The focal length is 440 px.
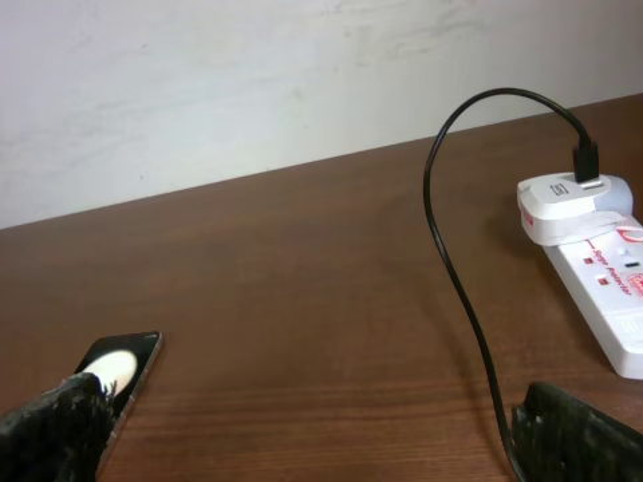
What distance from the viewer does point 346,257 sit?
419mm

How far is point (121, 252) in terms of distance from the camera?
0.542 metres

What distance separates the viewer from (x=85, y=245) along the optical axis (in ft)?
1.927

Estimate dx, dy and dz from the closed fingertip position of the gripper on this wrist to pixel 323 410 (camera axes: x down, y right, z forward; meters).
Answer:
(0.077, 0.003, 0.191)

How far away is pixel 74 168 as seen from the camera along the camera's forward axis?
0.652m

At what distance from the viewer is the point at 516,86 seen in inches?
21.93

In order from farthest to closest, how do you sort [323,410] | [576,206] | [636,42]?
1. [636,42]
2. [576,206]
3. [323,410]

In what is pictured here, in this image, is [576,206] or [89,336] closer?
[576,206]

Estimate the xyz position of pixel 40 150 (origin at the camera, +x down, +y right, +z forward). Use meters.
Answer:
(-0.135, -0.418, 0.638)

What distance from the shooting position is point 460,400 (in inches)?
10.55

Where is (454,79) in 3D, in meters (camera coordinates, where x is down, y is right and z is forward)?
(-0.207, 0.171, 0.557)

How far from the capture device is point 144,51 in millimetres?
554

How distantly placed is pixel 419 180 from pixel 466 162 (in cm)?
6.1

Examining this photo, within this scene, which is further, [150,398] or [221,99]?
[221,99]

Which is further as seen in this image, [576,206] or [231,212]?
[231,212]

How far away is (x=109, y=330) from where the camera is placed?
416mm

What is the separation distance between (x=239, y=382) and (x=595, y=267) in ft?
0.862

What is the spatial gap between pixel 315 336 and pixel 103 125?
47.2cm

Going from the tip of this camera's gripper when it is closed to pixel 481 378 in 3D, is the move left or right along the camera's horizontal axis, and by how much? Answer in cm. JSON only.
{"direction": "right", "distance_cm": 10.3}

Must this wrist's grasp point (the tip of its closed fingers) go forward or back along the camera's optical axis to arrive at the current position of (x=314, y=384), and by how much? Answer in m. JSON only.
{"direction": "forward", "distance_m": 0.209}

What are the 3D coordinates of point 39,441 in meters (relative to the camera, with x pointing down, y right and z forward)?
(0.034, -0.048, 0.072)

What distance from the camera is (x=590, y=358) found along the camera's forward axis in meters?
0.270

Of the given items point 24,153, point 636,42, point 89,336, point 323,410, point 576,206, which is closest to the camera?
point 323,410

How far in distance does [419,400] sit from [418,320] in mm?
70

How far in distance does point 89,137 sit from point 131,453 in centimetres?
48.9

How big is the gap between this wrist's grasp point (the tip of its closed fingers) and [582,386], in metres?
0.230

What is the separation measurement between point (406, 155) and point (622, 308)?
352 mm
